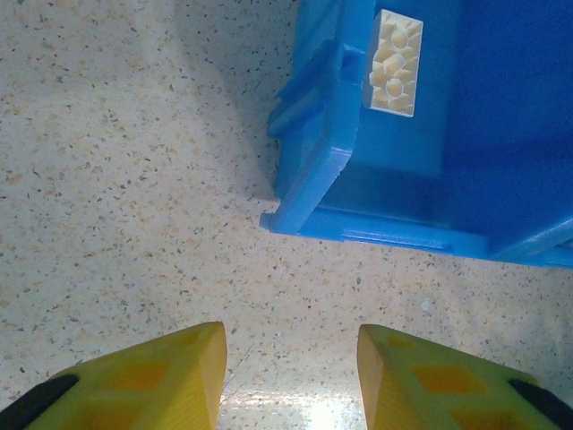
Q: In the camera on the hand, the white lego seen at x=394, y=62 is how much up or down from the gripper center line? In inches, please. Use signs: + is up.
A: 2.3
Q: Along the gripper's forward direction, how far do the fingertips have left to the white lego seen at x=394, y=62? In inches, please.
A: 7.2
Q: Tell me whether the white lego seen at x=394, y=62 is left or right of the end effector.
A: right
